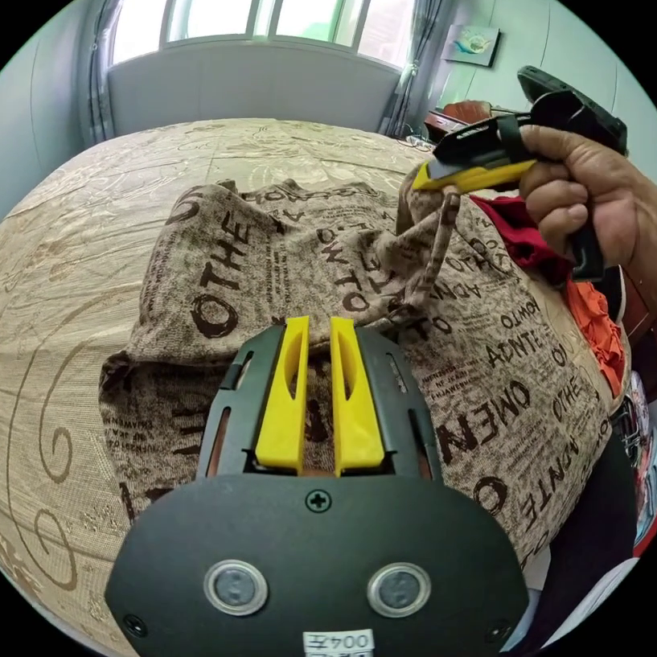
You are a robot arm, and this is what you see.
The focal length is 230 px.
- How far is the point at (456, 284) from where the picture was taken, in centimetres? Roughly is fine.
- Roughly 31 cm.
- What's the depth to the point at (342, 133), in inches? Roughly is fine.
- Close to 37 in.
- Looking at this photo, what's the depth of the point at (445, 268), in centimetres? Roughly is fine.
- About 33 cm from the camera.
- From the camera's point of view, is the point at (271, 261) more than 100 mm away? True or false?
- True.
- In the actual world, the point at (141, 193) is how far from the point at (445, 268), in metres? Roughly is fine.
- The distance is about 0.57 m.
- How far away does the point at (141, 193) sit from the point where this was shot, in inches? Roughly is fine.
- Around 12 in.
